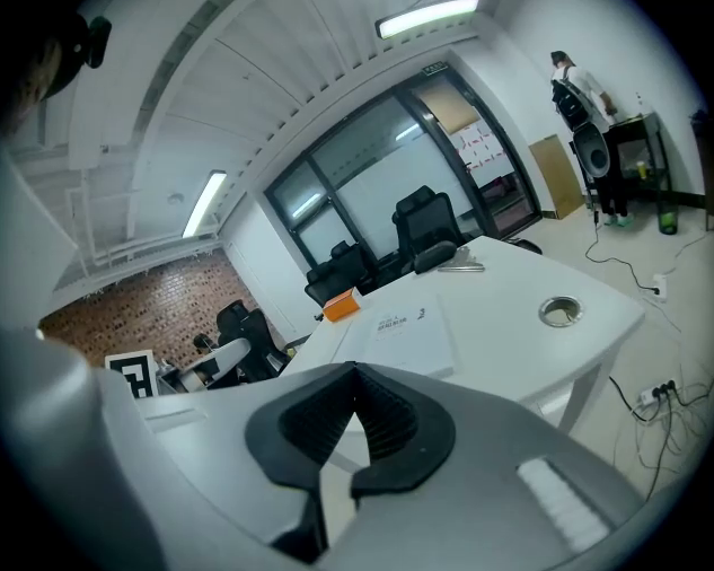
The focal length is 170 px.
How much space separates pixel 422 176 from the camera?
1.910 meters

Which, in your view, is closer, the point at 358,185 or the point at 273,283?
the point at 358,185

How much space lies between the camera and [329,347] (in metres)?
0.509

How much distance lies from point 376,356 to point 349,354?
95 mm

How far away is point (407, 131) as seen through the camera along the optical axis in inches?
67.76

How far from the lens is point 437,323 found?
0.317m

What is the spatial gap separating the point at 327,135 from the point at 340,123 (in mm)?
252

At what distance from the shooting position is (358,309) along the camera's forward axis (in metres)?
0.666

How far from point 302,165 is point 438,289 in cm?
278.8

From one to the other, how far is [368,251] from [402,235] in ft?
1.941

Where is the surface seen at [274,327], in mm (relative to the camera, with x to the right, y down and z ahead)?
(-1611, 837, 3110)

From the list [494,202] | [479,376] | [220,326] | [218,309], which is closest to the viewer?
[479,376]

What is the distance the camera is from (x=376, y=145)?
189.1cm

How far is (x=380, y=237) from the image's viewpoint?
92.52 inches

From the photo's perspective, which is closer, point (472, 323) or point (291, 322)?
point (472, 323)

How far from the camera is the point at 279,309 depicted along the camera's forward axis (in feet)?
9.572

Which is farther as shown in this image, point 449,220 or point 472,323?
point 449,220

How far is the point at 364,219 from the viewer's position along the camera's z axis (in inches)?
91.01

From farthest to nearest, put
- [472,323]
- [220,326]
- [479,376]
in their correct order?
[220,326] > [472,323] > [479,376]

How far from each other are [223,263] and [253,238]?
2.838ft

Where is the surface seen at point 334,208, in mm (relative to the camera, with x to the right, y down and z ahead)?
(-325, -1108, 2291)

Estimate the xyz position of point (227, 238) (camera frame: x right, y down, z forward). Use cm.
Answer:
(-242.5, -85.5, 266.3)

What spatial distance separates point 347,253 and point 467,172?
195.1cm
